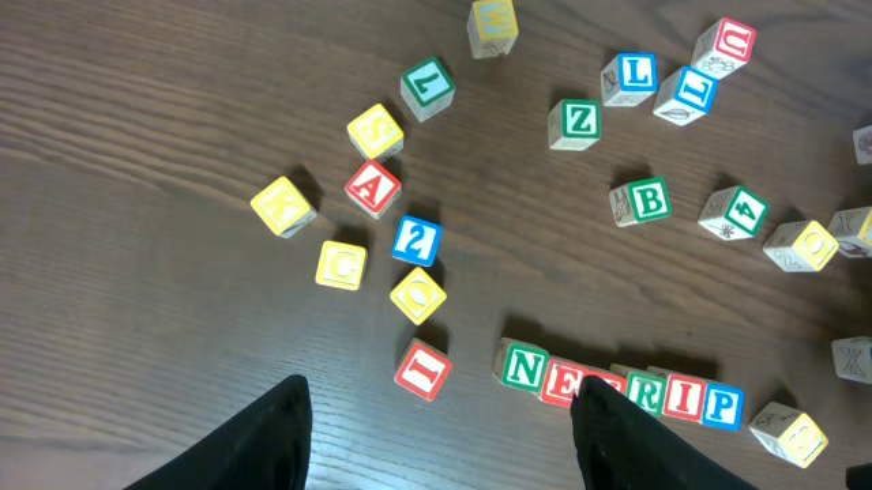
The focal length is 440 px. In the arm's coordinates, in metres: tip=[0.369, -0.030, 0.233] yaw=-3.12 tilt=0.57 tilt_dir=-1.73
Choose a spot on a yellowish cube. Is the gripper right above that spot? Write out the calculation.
Yellowish cube: at (286, 211)
Spot straight below the gripper: (400, 322)
Error right in the picture ~ -0.080 m
Error up in the picture ~ 0.077 m
Picture right, in the arm's axes = (cos(yaw), sin(yaw)) = (cos(-3.12), sin(-3.12)) = (-1.000, -0.022)
Picture up, in the arm's axes = (-sin(yaw), cos(yaw)) = (0.022, -1.000)
Move = error right * picture right + error up * picture up = -0.080 * (-1.000, -0.022) + 0.077 * (0.022, -1.000) = (0.082, -0.075) m
Goal = tip + move = (0.369, -0.030) + (0.082, -0.075) = (0.451, -0.105) m
Distance to move = sqrt(0.082**2 + (-0.075)**2) = 0.111 m
Lined up (within 0.02 m)? 0.111 >= 0.02, so no
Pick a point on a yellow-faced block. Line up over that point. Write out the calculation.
Yellow-faced block: at (418, 297)
Spot straight below the gripper: (400, 322)
Error right in the picture ~ 0.011 m
Error up in the picture ~ 0.019 m
Picture right, in the arm's axes = (cos(yaw), sin(yaw)) = (cos(-3.12), sin(-3.12)) = (-1.000, -0.022)
Picture up, in the arm's axes = (-sin(yaw), cos(yaw)) = (0.022, -1.000)
Move = error right * picture right + error up * picture up = 0.011 * (-1.000, -0.022) + 0.019 * (0.022, -1.000) = (-0.011, -0.019) m
Goal = tip + move = (0.369, -0.030) + (-0.011, -0.019) = (0.358, -0.049) m
Distance to move = sqrt((-0.011)**2 + (-0.019)**2) = 0.022 m
Lined up already (within 0.02 m)? 0.022 >= 0.02, so no
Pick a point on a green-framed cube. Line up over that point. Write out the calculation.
Green-framed cube: at (577, 113)
Spot straight below the gripper: (400, 322)
Error right in the picture ~ 0.126 m
Error up in the picture ~ 0.156 m
Picture right, in the arm's axes = (cos(yaw), sin(yaw)) = (cos(-3.12), sin(-3.12)) = (-1.000, -0.022)
Picture up, in the arm's axes = (-sin(yaw), cos(yaw)) = (0.022, -1.000)
Move = error right * picture right + error up * picture up = 0.126 * (-1.000, -0.022) + 0.156 * (0.022, -1.000) = (-0.123, -0.159) m
Goal = tip + move = (0.369, -0.030) + (-0.123, -0.159) = (0.246, -0.189) m
Distance to move = sqrt((-0.123)**2 + (-0.159)**2) = 0.201 m
Lined up already (within 0.02 m)? 0.201 >= 0.02, so no
